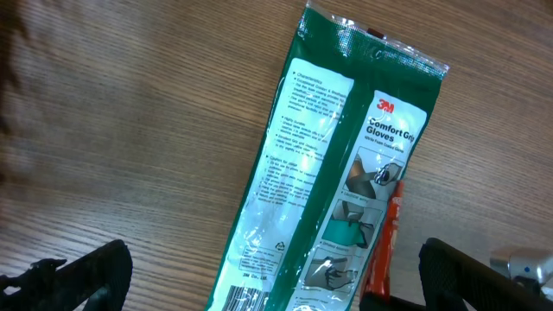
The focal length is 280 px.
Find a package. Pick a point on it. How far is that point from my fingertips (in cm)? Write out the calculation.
Where the fingertips would meet: at (273, 255), depth ≈ 9.5 cm
Package: at (359, 83), depth ≈ 22.4 cm
Forward = object depth - fingertip depth = 22.4 - 9.5 = 12.9 cm
Right of the fingertips ≈ 6.7 cm
Down from the fingertips ≈ -9.2 cm
Distance = sqrt(forward^2 + right^2 + down^2) = sqrt(12.9^2 + 6.7^2 + (-9.2)^2) = 17.2 cm
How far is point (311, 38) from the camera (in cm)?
21.8
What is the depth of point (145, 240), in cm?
23.9
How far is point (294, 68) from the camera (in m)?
0.22
